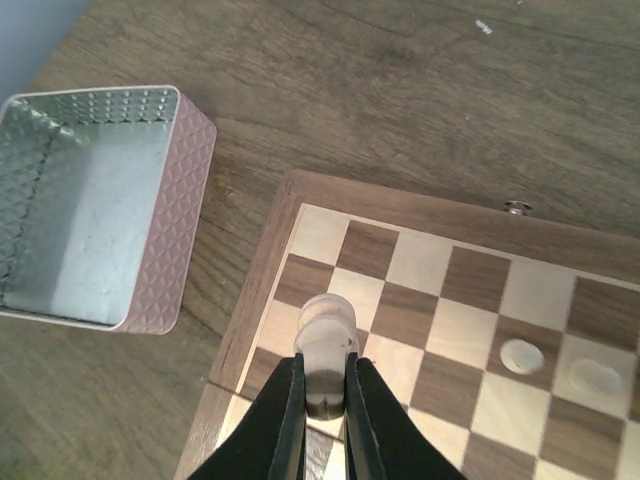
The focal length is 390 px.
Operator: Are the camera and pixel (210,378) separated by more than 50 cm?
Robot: No.
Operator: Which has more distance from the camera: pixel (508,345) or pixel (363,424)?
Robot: pixel (508,345)
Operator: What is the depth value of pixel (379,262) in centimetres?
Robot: 22.5
